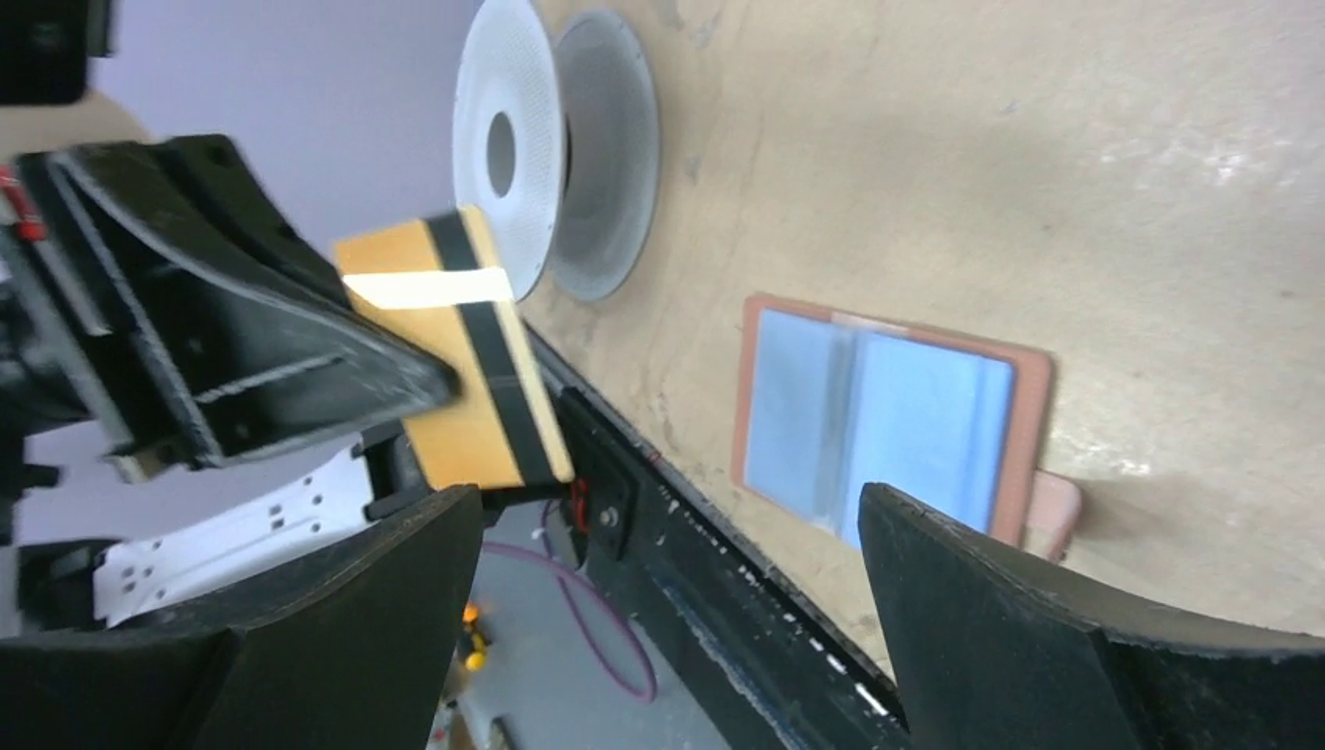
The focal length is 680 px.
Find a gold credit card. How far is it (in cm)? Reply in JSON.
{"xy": [425, 282], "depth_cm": 19.8}
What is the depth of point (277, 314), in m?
0.203
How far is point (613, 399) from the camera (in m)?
0.494
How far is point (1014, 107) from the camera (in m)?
0.231
